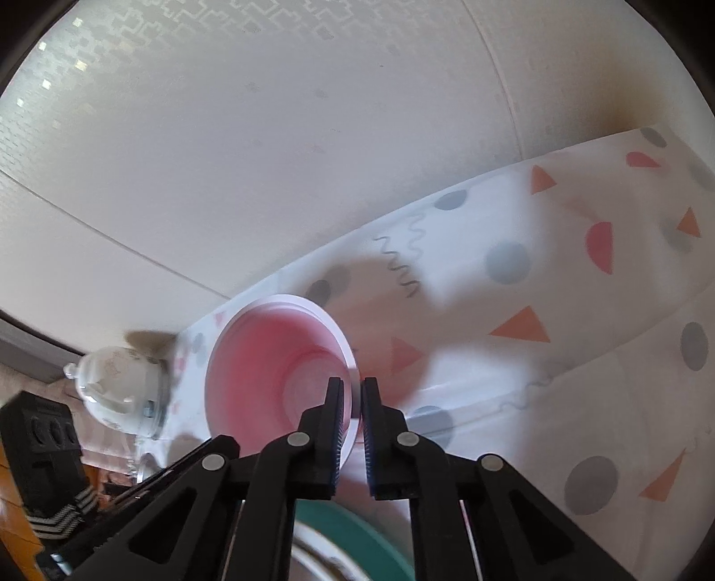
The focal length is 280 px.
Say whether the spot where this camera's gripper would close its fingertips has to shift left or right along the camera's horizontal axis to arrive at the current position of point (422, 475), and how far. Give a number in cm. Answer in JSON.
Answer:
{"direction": "right", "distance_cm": 1.7}

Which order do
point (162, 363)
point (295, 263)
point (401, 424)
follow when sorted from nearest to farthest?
1. point (401, 424)
2. point (295, 263)
3. point (162, 363)

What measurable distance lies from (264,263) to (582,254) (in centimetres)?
29.4

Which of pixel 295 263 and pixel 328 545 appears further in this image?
pixel 295 263

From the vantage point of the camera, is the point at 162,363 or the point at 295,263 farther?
the point at 162,363

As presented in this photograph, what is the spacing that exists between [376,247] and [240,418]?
0.165 metres

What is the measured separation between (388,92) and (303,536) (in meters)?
0.294

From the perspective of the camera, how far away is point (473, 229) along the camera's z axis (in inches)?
6.59

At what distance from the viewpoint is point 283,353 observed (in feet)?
0.628

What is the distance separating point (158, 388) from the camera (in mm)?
360

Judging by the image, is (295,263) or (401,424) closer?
(401,424)

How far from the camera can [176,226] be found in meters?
0.230

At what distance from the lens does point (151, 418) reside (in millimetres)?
338

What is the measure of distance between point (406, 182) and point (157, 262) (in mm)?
290

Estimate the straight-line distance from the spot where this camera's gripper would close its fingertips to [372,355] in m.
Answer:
0.052

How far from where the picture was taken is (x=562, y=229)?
5.02 inches

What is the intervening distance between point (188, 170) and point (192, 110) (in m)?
0.057

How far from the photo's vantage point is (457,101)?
0.516 feet

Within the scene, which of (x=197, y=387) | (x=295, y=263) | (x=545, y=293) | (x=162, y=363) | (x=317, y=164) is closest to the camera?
(x=545, y=293)

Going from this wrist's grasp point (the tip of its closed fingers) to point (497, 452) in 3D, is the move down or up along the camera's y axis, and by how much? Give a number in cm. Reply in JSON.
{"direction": "down", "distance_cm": 3.5}

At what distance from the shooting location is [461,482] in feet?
0.208

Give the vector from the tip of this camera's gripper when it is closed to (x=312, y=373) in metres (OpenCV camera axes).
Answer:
(-0.030, 0.009, 0.062)

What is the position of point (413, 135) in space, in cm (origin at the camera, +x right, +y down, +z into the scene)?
(4.9, -14.1, 18.6)

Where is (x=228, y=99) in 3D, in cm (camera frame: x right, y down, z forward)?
(-9.0, -15.2, 14.0)

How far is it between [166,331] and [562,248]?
522 mm

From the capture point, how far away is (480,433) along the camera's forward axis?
0.395 ft

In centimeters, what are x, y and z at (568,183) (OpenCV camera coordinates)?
(14.9, -8.8, 13.1)
